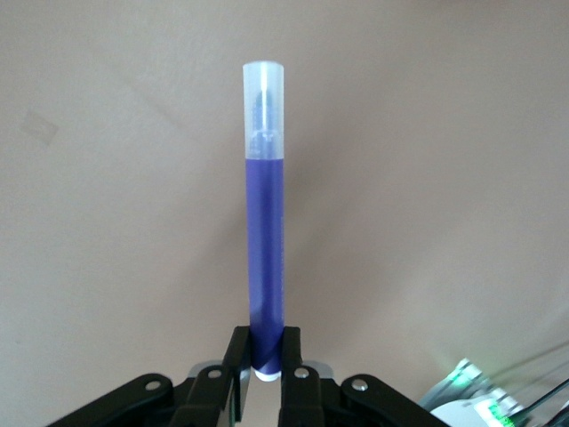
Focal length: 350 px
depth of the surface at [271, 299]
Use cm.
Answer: 14.2 centimetres
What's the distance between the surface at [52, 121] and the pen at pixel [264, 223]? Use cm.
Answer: 32.1 centimetres
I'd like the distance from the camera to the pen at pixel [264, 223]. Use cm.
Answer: 14.0 centimetres
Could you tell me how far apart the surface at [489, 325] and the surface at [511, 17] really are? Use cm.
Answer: 42.8 centimetres
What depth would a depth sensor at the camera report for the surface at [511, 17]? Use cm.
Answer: 40.0 centimetres
